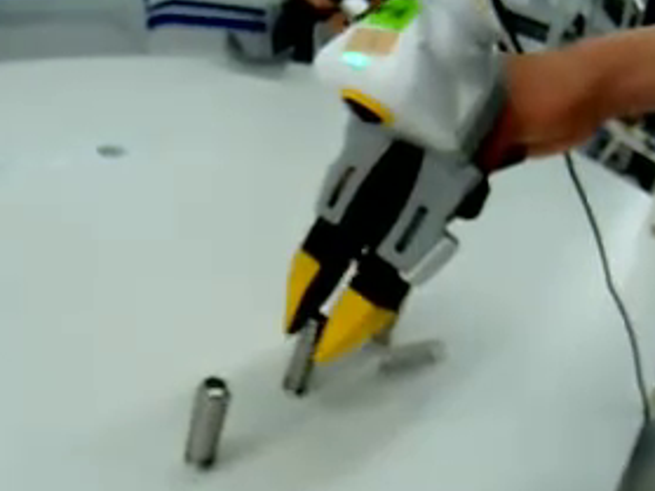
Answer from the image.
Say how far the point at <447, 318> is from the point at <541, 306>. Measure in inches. 6 inches
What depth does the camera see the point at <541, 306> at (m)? 0.50 metres
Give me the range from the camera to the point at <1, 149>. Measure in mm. 481 millimetres
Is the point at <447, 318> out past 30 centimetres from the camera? yes
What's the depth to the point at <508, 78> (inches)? 9 inches
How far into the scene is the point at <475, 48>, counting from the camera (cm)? 18 centimetres
